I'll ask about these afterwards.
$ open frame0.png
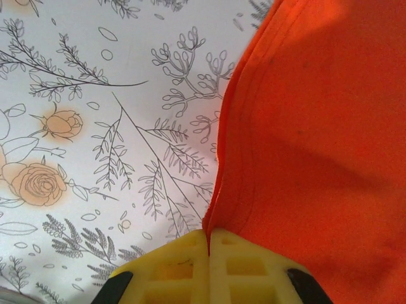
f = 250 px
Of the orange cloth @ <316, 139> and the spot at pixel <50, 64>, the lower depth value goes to the spot at pixel <50, 64>.
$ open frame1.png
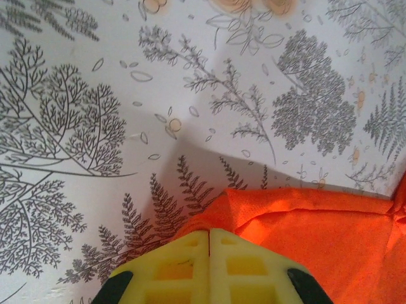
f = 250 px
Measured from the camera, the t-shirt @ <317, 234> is 23.6 cm away.
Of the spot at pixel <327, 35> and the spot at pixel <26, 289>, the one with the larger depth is the spot at pixel <327, 35>.
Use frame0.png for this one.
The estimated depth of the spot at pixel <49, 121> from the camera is 14.1 cm.
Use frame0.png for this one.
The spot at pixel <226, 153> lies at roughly 16.1 cm from the camera.
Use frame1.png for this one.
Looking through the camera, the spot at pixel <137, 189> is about 13.7 cm away.
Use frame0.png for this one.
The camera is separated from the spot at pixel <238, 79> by 16.1 cm.
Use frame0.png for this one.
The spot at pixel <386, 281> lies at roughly 20.6 cm from the camera.
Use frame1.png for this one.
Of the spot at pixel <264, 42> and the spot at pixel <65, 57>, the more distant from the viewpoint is the spot at pixel <264, 42>.
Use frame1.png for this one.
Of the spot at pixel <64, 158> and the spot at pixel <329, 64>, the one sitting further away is the spot at pixel <329, 64>.
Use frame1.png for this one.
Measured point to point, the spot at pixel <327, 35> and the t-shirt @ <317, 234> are 17.8 cm apart.
